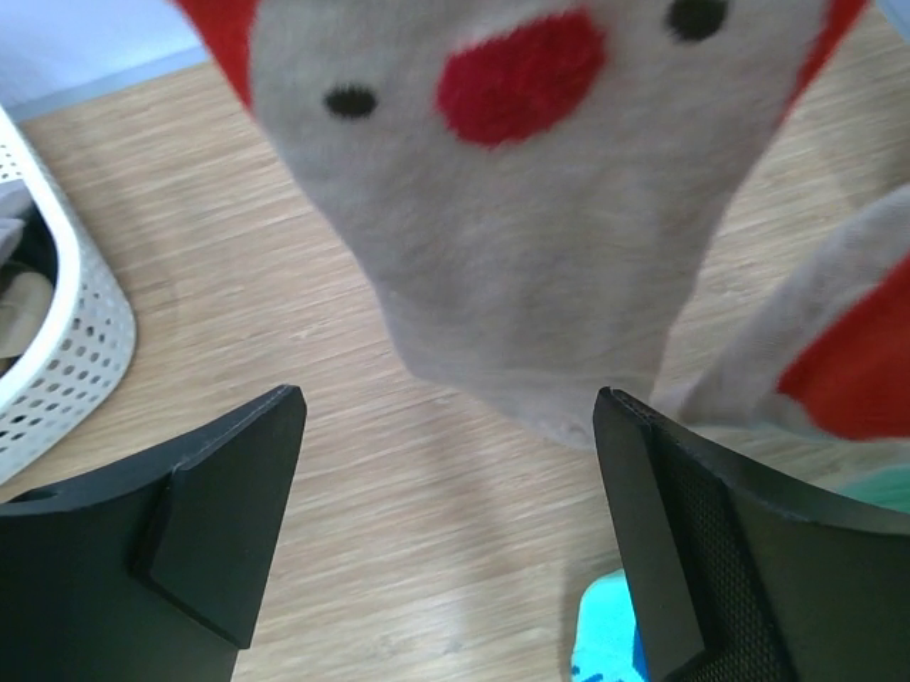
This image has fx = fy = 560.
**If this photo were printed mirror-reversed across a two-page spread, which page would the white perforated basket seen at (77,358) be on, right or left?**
right

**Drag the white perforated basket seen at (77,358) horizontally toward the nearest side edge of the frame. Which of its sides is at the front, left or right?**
left

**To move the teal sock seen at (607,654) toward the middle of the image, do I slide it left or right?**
left

